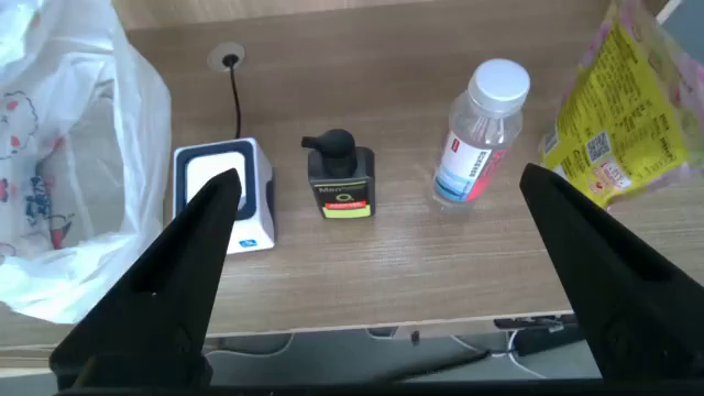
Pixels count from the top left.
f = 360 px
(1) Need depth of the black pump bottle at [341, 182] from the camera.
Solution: Approximately 33.8 centimeters.
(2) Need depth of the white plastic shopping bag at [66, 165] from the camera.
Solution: Approximately 47.6 centimeters.
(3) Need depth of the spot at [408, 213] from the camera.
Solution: Approximately 42.9 centimeters.
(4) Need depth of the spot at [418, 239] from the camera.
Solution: Approximately 41.5 centimeters.
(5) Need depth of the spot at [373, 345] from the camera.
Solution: Approximately 104.0 centimeters.
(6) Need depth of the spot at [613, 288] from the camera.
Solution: Approximately 7.6 centimeters.
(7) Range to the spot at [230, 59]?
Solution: Looks like 54.8 centimeters.
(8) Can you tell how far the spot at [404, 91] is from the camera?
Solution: 51.2 centimeters from the camera.
